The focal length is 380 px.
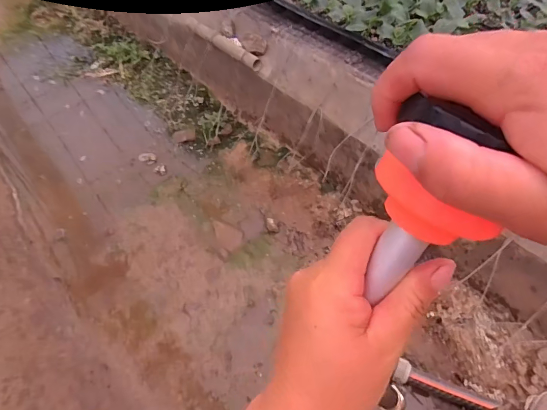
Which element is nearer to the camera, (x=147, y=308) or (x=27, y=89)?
(x=147, y=308)

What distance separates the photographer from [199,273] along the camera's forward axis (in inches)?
32.52

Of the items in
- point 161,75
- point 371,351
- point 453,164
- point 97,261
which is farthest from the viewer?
point 161,75

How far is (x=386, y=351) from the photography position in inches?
6.81

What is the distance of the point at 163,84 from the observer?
1.280 metres

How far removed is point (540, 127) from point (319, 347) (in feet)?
0.400

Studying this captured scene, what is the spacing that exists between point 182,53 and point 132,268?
74.4 cm

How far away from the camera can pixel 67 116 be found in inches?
48.42

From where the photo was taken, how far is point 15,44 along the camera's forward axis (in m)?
1.534

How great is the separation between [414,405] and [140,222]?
0.707m

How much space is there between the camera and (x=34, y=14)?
168.2cm

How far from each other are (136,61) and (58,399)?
3.626ft

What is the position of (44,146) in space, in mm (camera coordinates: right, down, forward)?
(-692, -177, 1132)

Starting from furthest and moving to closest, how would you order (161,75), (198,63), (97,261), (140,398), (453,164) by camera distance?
(161,75), (198,63), (97,261), (140,398), (453,164)

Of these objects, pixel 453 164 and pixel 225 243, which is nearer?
pixel 453 164

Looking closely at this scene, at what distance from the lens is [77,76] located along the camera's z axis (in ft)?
4.456

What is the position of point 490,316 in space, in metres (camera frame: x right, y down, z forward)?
(0.415, 0.213, 0.717)

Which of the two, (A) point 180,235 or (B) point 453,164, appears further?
(A) point 180,235

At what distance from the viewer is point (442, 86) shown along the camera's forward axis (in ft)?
0.417

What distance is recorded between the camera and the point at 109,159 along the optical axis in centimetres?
107.9

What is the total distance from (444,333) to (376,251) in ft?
2.058

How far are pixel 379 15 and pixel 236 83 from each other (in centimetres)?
43.1

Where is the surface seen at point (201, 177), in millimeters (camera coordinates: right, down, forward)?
(-192, -73, 1006)
